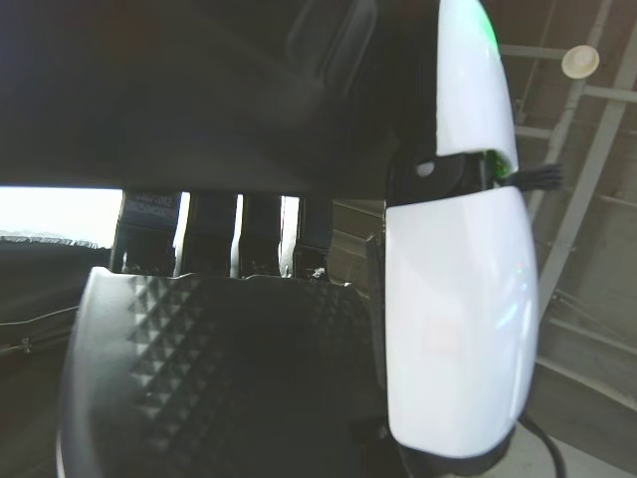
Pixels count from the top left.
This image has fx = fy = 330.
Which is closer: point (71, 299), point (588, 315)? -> Point (71, 299) is nearer.
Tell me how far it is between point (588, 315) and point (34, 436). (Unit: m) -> That's roughly 2.68m.
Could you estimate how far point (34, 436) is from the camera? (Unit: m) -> It's about 0.43m away.
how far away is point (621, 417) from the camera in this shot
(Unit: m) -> It's 2.15m away.
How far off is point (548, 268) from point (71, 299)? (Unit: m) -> The distance is about 2.39m.
